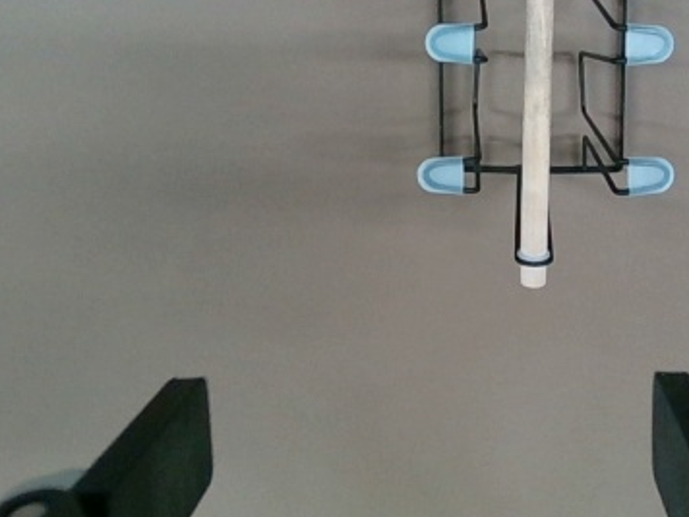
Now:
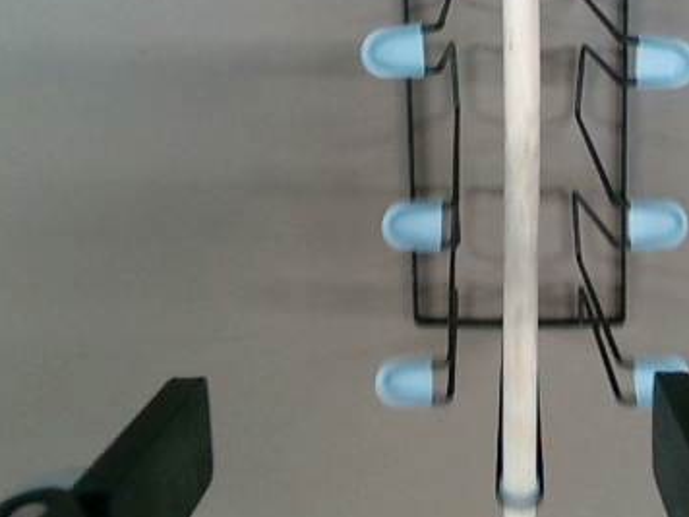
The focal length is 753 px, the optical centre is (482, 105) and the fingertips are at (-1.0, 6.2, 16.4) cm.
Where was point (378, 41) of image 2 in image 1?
out of view
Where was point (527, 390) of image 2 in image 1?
[541, 170]
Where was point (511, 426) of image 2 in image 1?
[527, 201]
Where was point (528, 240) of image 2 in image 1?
[544, 43]
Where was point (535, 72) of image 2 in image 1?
out of view
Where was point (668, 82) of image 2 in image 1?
out of view
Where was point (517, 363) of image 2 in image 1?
[534, 145]
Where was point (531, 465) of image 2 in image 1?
[543, 235]
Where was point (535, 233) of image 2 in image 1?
[550, 42]
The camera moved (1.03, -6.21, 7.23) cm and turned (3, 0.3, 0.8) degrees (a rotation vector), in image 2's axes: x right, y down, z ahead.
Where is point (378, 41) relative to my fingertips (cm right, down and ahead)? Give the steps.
Same point in image 1: out of view, so can't triangulate
Depth ≈ 29.8 cm
Right of the camera = (x - centre x) * depth / focal length = (378 - 482) * 29.8 / 753 = -4.1 cm
Down from the camera = (y - centre y) * depth / focal length = (41 - 105) * 29.8 / 753 = -2.5 cm
Offset = (right, down, depth) - fingertips = (-4.1, -2.5, 29.8) - (-1.0, 6.2, 16.4) = (-3.1, -8.7, 13.4) cm
Would the fingertips close on that exact spot? no
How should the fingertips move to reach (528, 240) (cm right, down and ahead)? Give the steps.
Same point in image 1: (544, 43)
Lens distortion: small
Corrected for the turn = (544, 43) rotated by (-3, -0.3, -0.8) degrees = (539, 82)
Shift in y = 82 - 240 = -158 px
Pixels from centre = 82 - 105 = -23 px
Depth = (focal length * move down - pixels from centre * move ahead) / shift = (753 * (-6.21) - (-23) * 7.23) / (-158) = (-4676.13 - (-166.29)) / (-158) = -4509.84 / (-158) = 28.5 cm
Right of the camera = (x - centre x) * depth / focal length = (528 - 482) * 28.5 / 753 = 1.7 cm
Down from the camera = (y - centre y) * depth / focal length = (240 - 105) * 28.5 / 753 = 5.1 cm
Offset = (right, down, depth) - fingertips = (1.7, 5.1, 28.5) - (-1.0, 6.2, 16.4) = (2.7, -1.1, 12.1) cm
Would the fingertips close on that exact spot? no
